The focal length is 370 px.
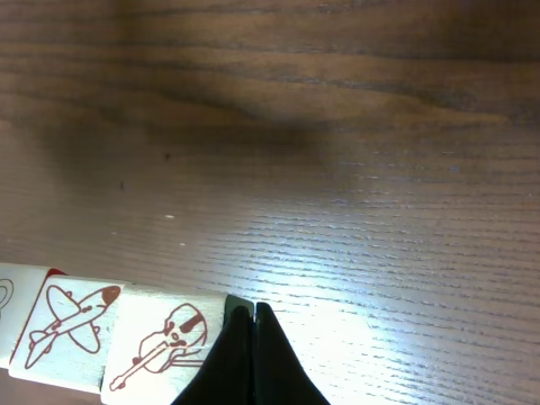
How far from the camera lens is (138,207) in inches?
8.63

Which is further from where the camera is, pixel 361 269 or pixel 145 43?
pixel 145 43

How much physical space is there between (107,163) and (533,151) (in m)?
0.220

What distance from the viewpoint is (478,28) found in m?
0.155

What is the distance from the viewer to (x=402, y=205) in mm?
173

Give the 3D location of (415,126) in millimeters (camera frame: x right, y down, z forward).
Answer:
(64, -34, 167)

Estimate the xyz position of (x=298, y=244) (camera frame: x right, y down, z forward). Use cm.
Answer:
(1.4, 2.2, 19.0)

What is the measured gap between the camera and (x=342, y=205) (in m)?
0.181

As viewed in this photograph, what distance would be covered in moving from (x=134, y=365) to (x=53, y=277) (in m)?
0.043

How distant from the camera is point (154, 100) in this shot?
207mm

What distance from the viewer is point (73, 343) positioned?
105 mm

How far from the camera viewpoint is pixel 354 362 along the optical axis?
7.43 inches

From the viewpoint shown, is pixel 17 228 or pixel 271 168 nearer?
pixel 271 168

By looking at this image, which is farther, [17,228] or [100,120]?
[17,228]

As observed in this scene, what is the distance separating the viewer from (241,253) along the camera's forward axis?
0.201 metres

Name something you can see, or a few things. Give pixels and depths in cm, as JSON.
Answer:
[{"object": "violin block", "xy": [167, 344], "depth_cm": 10.3}, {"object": "airplane block", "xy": [65, 321], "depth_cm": 10.8}]

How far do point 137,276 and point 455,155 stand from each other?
188mm

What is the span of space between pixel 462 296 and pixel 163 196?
0.531 feet
